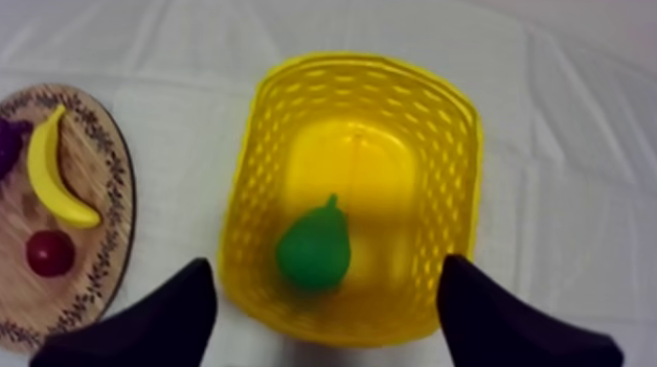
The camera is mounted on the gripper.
Depth of the pear at (315, 249) from the viewer?
Approximately 31.9 cm
I need to know if the yellow basket at (247, 191) is closer than 10 cm to the camera.
No
Compare the depth of the point at (423, 301) and the point at (410, 229); which is closer to the camera?
The point at (423, 301)
Not the pixel distance, the real one: how far is the yellow basket at (247, 191) from the pear at (315, 249)?
Approximately 7.0 cm
Give me the range from the camera to the point at (517, 44).
Approximately 43.1 cm
